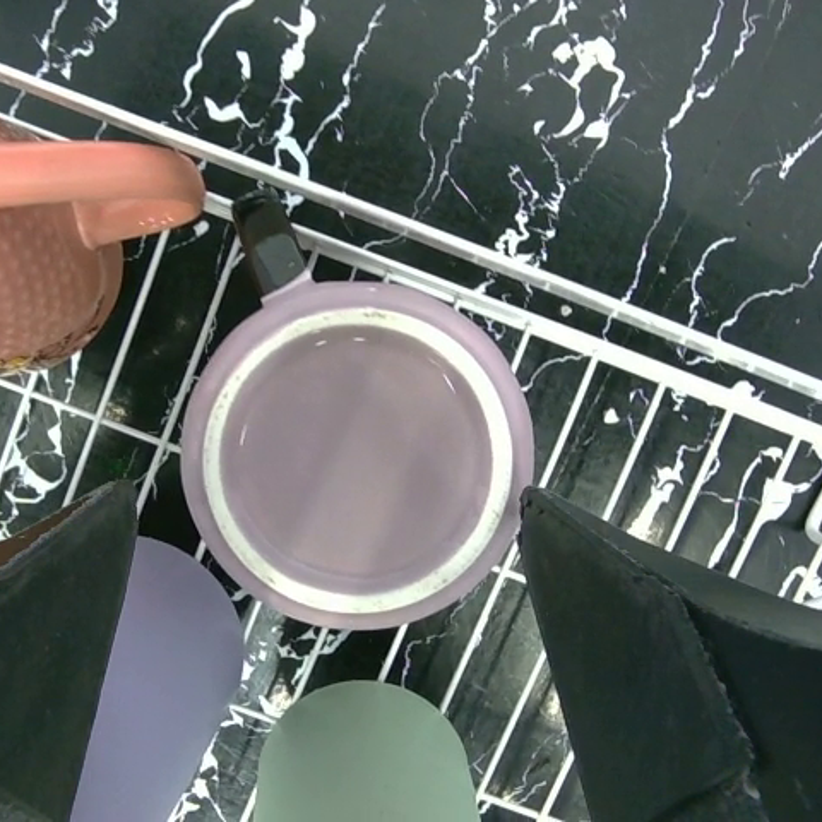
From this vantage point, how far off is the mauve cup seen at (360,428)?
15.5 centimeters
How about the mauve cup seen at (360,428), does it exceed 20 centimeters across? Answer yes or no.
No
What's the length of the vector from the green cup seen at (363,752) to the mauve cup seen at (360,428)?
11.5 centimeters
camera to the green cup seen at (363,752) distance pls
20.9 centimeters
